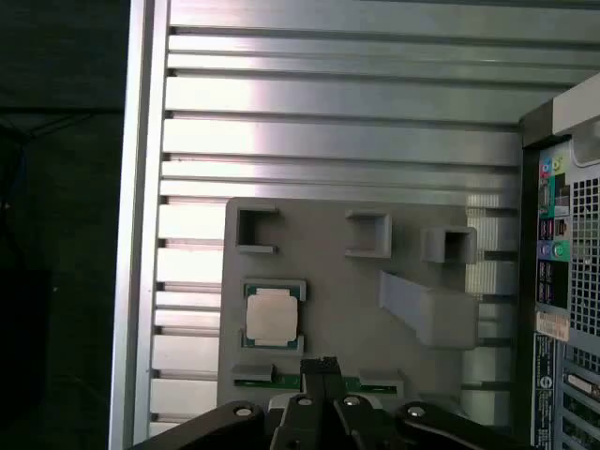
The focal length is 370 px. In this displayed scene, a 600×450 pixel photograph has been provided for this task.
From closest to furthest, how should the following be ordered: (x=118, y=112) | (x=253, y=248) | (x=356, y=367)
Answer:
(x=253, y=248) → (x=356, y=367) → (x=118, y=112)

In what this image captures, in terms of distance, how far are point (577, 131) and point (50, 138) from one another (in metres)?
1.391

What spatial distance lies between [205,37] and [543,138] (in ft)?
1.011

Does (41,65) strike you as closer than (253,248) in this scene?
No

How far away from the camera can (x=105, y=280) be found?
118.9 cm

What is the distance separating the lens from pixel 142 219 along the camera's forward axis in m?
0.347

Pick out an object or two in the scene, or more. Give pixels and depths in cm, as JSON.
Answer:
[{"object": "cpu", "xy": [273, 316], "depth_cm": 31.7}, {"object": "grey fixture plate", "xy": [347, 310], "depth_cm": 33.2}]

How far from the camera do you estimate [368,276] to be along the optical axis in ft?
1.093

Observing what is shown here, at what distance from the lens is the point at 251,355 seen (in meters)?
0.329

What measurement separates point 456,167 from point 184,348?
0.987ft

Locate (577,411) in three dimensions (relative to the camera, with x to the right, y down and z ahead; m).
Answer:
(0.223, 0.146, 0.294)

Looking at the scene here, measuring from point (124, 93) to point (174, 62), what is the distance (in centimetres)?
100.7

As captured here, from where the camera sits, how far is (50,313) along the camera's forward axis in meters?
1.187

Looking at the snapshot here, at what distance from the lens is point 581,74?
0.343 metres

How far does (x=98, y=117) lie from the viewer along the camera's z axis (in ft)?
3.933

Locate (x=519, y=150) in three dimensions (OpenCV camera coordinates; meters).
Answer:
(0.202, -0.071, 0.336)

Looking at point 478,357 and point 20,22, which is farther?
point 20,22

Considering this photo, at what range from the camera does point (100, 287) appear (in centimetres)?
118.9
